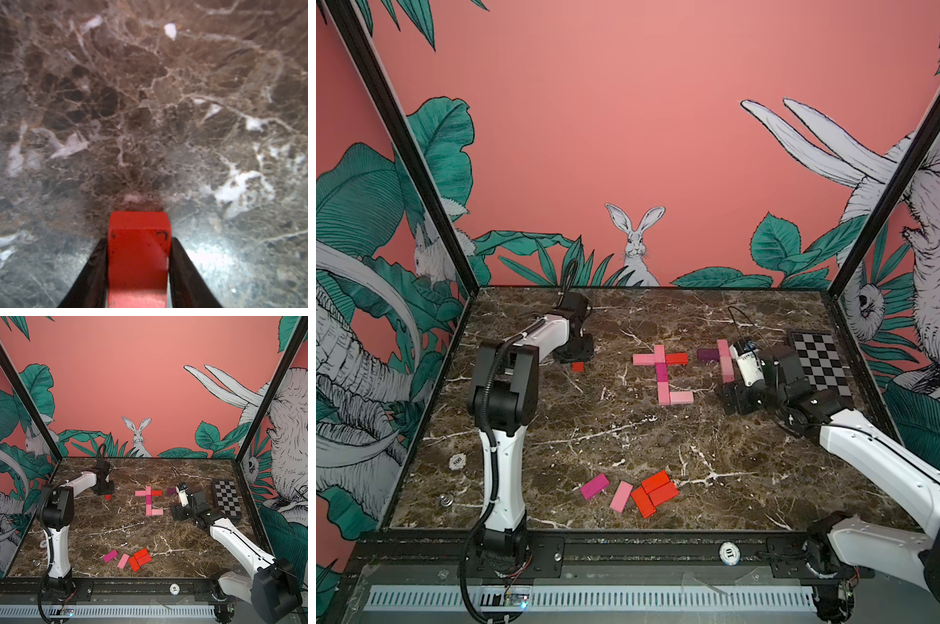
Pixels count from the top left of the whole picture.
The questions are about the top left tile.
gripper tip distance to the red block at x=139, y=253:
14 millimeters.
